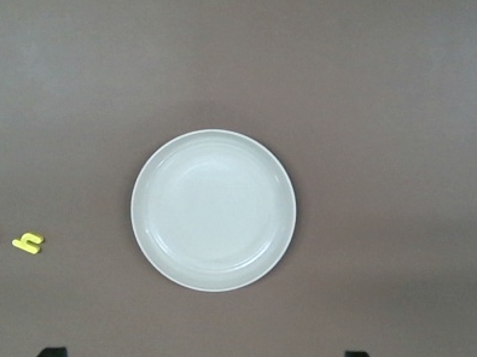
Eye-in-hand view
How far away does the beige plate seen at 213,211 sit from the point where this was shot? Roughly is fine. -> 58cm
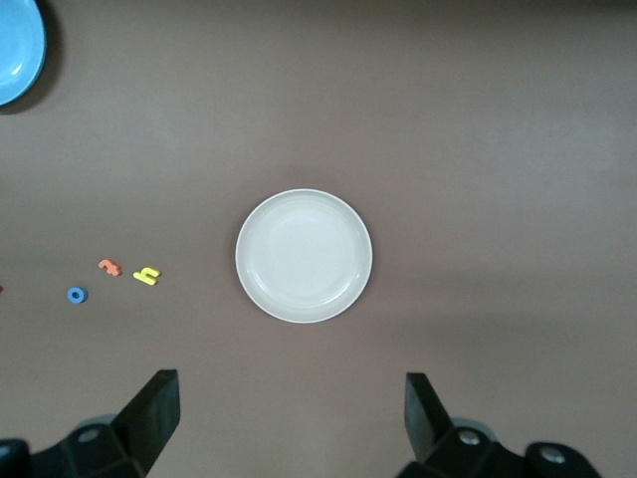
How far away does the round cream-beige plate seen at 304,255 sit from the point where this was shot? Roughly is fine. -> 58cm
